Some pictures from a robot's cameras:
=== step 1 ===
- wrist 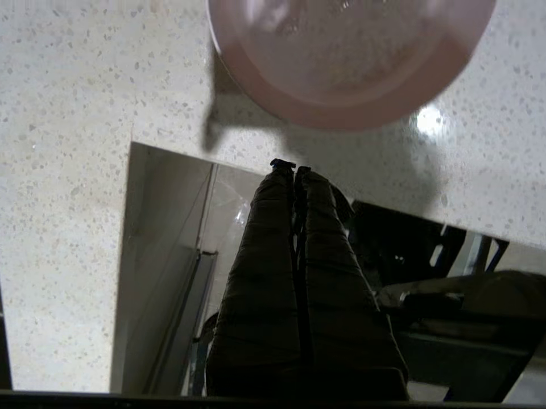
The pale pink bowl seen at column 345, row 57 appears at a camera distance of 206 millimetres.
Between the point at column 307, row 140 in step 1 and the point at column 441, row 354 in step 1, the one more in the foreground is the point at column 307, row 140 in step 1.
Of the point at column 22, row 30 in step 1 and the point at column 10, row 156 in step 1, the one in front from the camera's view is the point at column 22, row 30 in step 1.
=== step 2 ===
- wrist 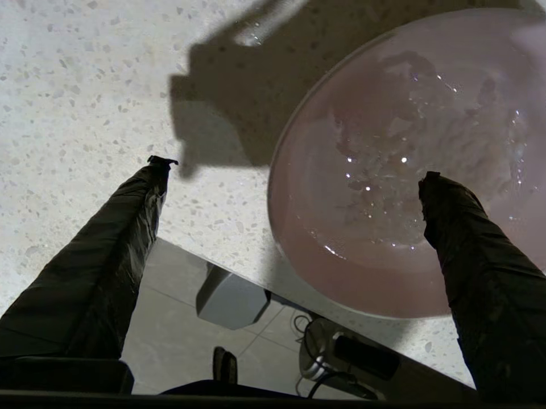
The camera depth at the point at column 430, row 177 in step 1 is 241 millimetres.
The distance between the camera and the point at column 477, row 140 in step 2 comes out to 168 millimetres.
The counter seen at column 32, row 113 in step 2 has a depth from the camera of 165 millimetres.
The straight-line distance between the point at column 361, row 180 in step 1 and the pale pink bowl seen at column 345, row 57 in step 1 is 77 millimetres.
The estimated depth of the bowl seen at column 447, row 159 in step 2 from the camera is 172 millimetres.
